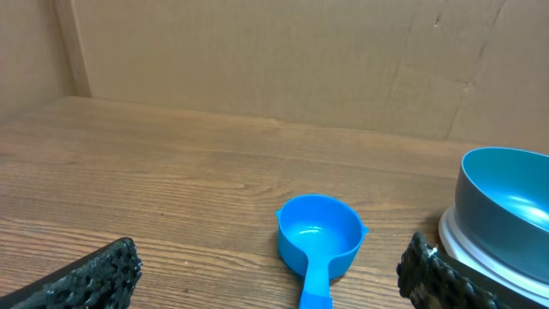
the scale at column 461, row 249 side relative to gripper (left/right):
right
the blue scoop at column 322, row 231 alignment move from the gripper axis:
right by 5.5 centimeters and down by 14.9 centimeters
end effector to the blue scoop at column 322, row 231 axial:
18.0 centimeters
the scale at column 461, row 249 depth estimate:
29.4 centimeters
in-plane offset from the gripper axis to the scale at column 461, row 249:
right by 19.9 centimeters and down by 14.7 centimeters
